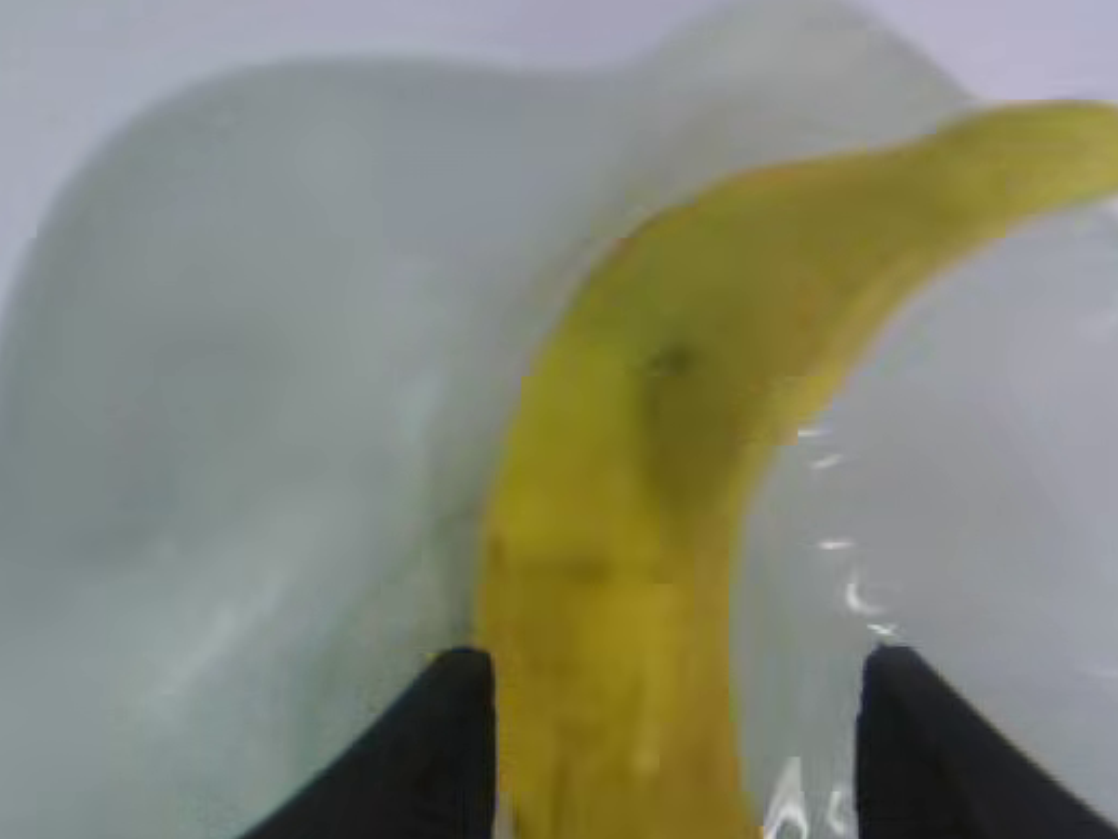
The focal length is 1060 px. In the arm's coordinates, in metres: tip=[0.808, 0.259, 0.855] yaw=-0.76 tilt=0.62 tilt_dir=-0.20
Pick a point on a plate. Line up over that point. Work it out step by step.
Plate: at (251, 394)
Where the gripper would land: (464, 614)
Offset right in the picture ≈ -0.033 m
Offset up in the picture ≈ 0.036 m
Picture right, in the arm's axes = (cos(yaw), sin(yaw)) = (cos(-0.76), sin(-0.76)) = (0.725, -0.689)
Picture up, in the arm's axes = (-sin(yaw), cos(yaw)) = (0.689, 0.725)
Move = offset right · picture right + offset up · picture up = -0.033 · (0.725, -0.689) + 0.036 · (0.689, 0.725) = (0.001, 0.049) m
Goal = tip + move = (0.808, 0.259) + (0.001, 0.049) = (0.809, 0.308) m
Length of the move = √(0.001² + 0.049²) = 0.049 m
Already lined up (within 0.02 m)? 0.049 ≥ 0.02, so no
